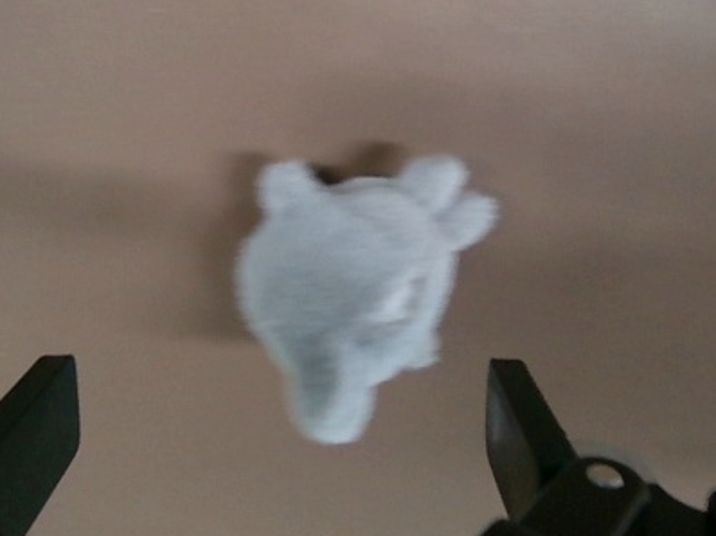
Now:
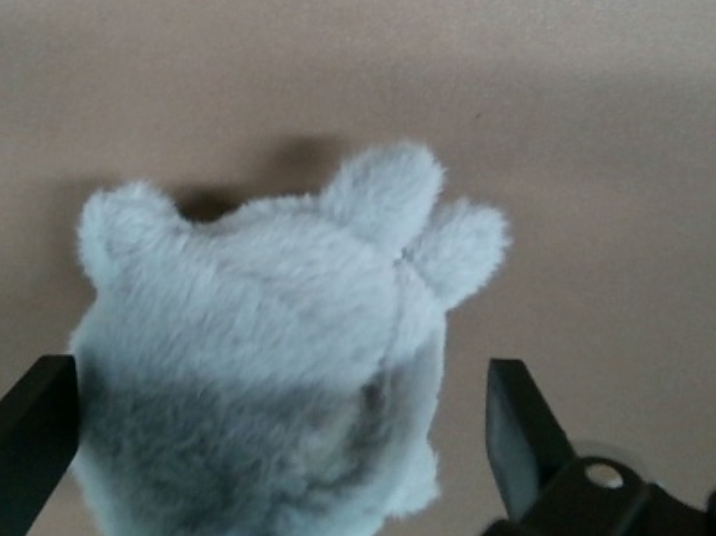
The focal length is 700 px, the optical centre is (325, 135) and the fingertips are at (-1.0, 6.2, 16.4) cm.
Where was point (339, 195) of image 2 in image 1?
[407, 179]
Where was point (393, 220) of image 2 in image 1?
[434, 196]
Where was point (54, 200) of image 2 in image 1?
[238, 163]
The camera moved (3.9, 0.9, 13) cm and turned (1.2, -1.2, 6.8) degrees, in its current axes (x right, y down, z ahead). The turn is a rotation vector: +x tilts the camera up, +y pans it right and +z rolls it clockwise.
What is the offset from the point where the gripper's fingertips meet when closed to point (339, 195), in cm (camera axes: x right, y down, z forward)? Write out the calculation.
Same point in image 1: (407, 179)
Lens distortion: small
Corrected for the turn = (407, 179) rotated by (-1.2, 1.2, -6.8) degrees = (428, 183)
Parallax in x = 428 - 339 = 89 px
Pixels from centre = 428 - 325 = 103 px
Depth = (focal length * move right - pixels from centre * move ahead) / parallax = (700 * 3.9 - 103 * 13) / 89 = (2730 - 1339) / 89 = 1391 / 89 = 15.6 cm
Right of the camera = (x - centre x) * depth / focal length = (339 - 325) * 15.6 / 700 = 0.3 cm
Down from the camera = (y - centre y) * depth / focal length = (195 - 135) * 15.6 / 700 = 1.3 cm
From the fingertips = (right, down, depth) - fingertips = (0.3, 1.3, 15.6) - (-1.0, 6.2, 16.4) = (1.3, -4.9, -0.8) cm
Would the fingertips close on that exact spot? no
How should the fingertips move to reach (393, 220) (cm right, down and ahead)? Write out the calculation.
Same point in image 1: (434, 196)
Lens distortion: small
Corrected for the turn = (434, 196) rotated by (-1.2, 1.2, -6.8) degrees = (457, 197)
Parallax in x = 457 - 393 = 64 px
Pixels from centre = 457 - 325 = 132 px
Depth = (focal length * move right - pixels from centre * move ahead) / parallax = (700 * 3.9 - 132 * 13) / 64 = (2730 - 1716) / 64 = 1014 / 64 = 15.8 cm
Right of the camera = (x - centre x) * depth / focal length = (393 - 325) * 15.8 / 700 = 1.5 cm
Down from the camera = (y - centre y) * depth / focal length = (220 - 135) * 15.8 / 700 = 1.9 cm
From the fingertips = (right, down, depth) - fingertips = (1.5, 1.9, 15.8) - (-1.0, 6.2, 16.4) = (2.5, -4.3, -0.6) cm
Would the fingertips close on that exact spot? no
